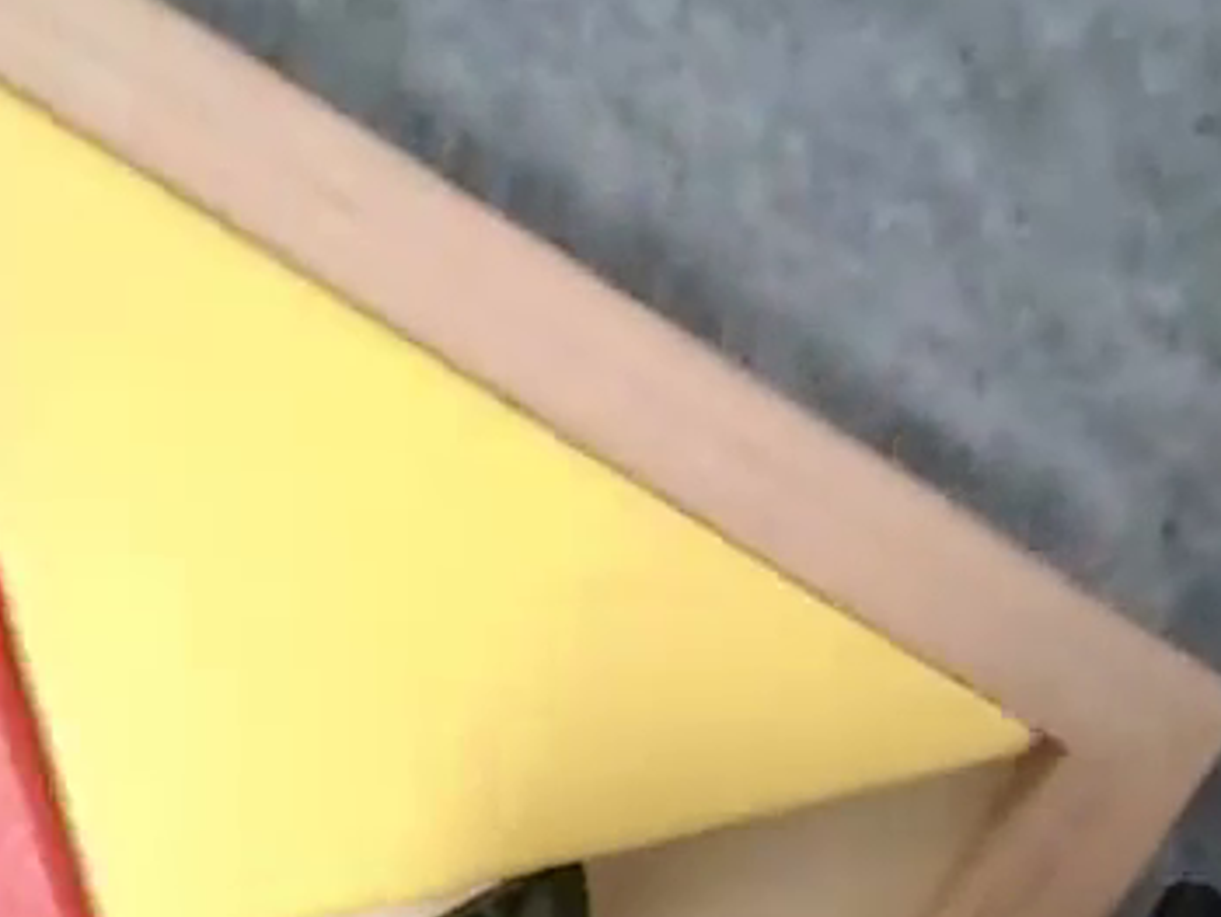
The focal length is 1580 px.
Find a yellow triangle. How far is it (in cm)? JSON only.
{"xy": [361, 646], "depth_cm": 11.5}
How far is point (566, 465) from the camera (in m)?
0.113
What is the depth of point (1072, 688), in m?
0.115
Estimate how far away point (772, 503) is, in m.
0.112
